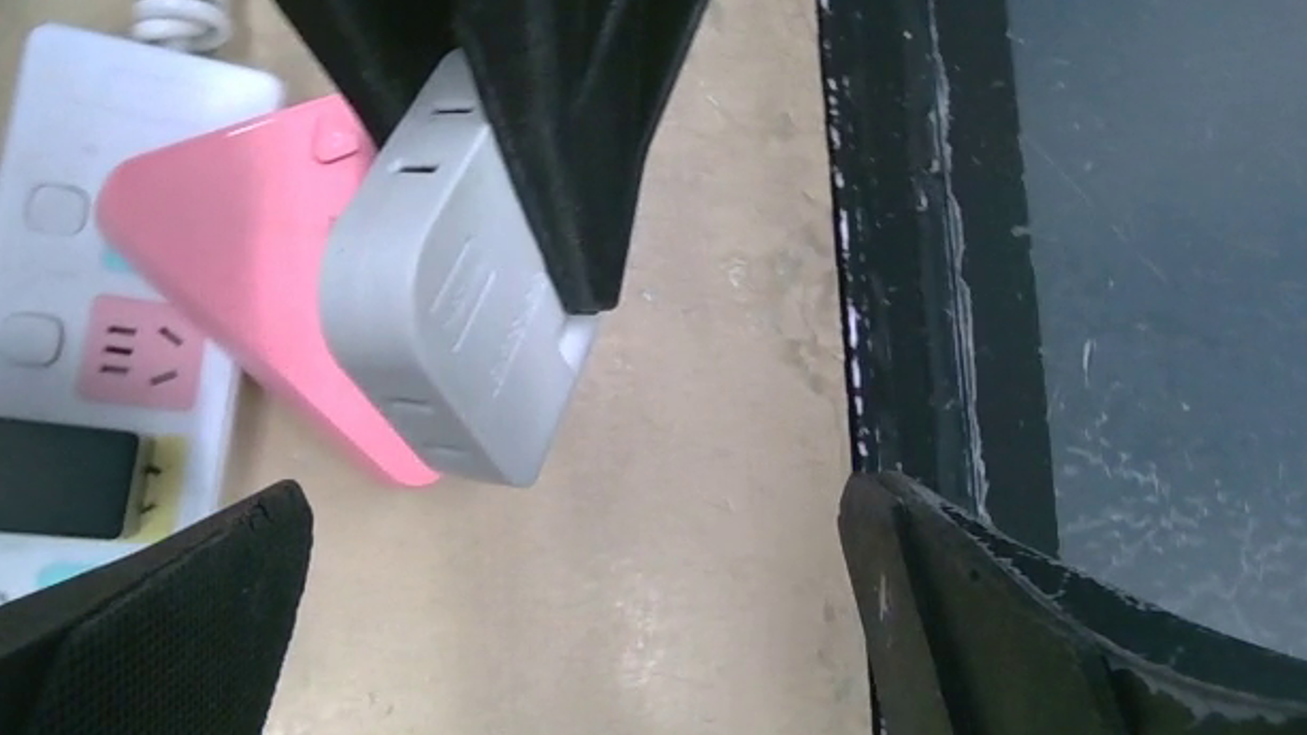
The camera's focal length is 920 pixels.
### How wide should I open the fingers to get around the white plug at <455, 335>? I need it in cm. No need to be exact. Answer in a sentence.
The breadth of the white plug at <455, 335> is about 4 cm.

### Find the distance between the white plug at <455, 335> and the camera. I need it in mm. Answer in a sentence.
The white plug at <455, 335> sits 131 mm from the camera.

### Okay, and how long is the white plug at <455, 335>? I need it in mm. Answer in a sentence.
The true length of the white plug at <455, 335>, not its pixel size, is 57 mm.

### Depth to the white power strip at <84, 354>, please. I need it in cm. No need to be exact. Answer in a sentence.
The white power strip at <84, 354> appears at a camera distance of 28 cm.

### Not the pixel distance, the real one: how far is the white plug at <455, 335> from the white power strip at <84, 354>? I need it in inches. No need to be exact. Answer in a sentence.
The distance from the white plug at <455, 335> to the white power strip at <84, 354> is 8 in.

